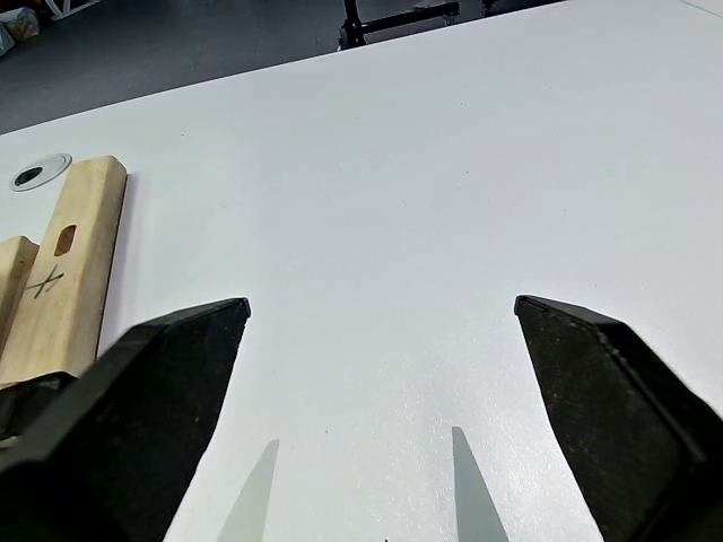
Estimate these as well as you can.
**Question:** Is the camera closer to the point at x=673, y=40 than to the point at x=175, y=232?
A) No B) Yes
**Answer:** A

**Question:** Is the point at x=634, y=195 nearer to the point the photo was taken from than the point at x=594, y=98?
A) No B) Yes
**Answer:** B

**Question:** Which one's further back, the point at x=172, y=340 or the point at x=573, y=244?
A) the point at x=573, y=244 B) the point at x=172, y=340
**Answer:** A

